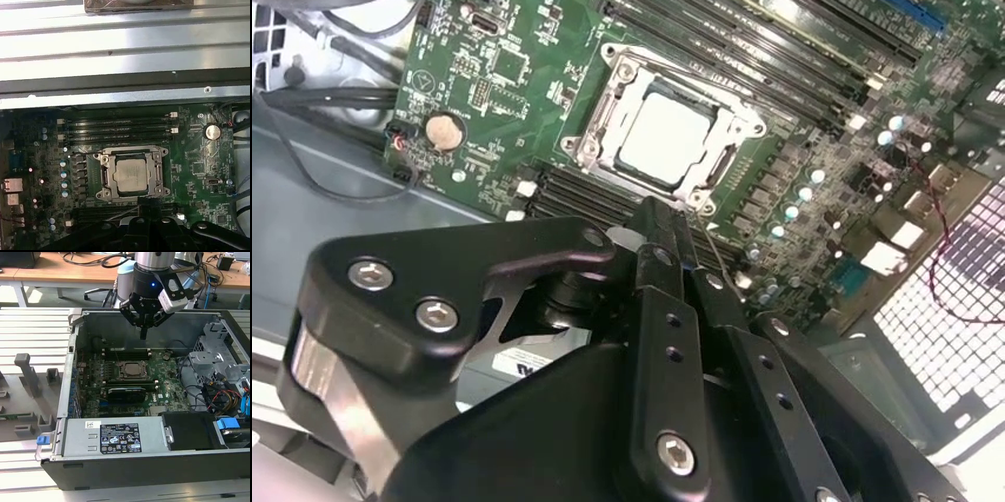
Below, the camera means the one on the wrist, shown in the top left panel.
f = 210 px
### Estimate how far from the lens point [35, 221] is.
Depth: 286 millimeters.

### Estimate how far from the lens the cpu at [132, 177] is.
Depth: 279 millimeters.

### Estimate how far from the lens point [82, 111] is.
Depth: 291 millimeters.

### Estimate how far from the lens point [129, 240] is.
Depth: 91 millimeters.

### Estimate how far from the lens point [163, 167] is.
Depth: 285 millimeters.

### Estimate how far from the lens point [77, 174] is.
Depth: 285 millimeters.

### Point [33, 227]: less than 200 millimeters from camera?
no

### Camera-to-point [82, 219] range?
287 millimeters from the camera.

